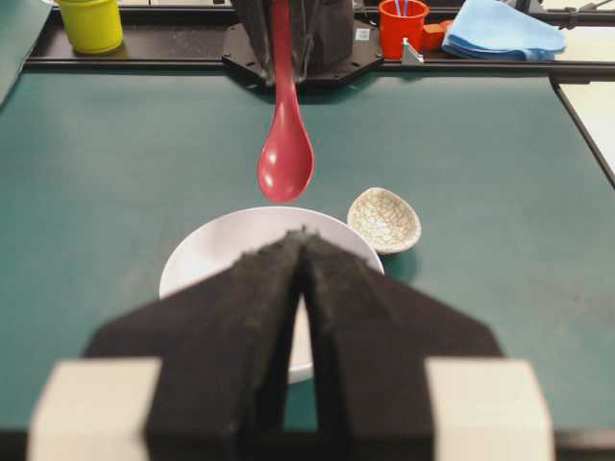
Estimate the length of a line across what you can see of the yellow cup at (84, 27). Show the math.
Real size ~ 7.1 cm
Edges: (64, 27), (122, 27)
Size in the image = 122 - 64 = 58 px
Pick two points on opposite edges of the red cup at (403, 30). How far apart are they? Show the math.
Real size ~ 5.4 cm
Edges: (380, 30), (423, 30)
Size in the image = 423 - 380 = 43 px
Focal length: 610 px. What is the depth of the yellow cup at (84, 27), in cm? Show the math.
Depth = focal length * real size / size in the image = 610 * 7.1 / 58 = 74.7 cm
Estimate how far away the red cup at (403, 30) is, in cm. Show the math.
Depth = focal length * real size / size in the image = 610 * 5.4 / 43 = 76.6 cm
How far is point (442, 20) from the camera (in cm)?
86.4
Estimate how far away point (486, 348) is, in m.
0.06
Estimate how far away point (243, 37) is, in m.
0.78
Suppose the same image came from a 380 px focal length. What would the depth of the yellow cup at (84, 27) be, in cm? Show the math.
Depth = focal length * real size / size in the image = 380 * 7.1 / 58 = 46.5 cm
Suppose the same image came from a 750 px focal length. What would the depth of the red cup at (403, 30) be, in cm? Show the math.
Depth = focal length * real size / size in the image = 750 * 5.4 / 43 = 94.2 cm
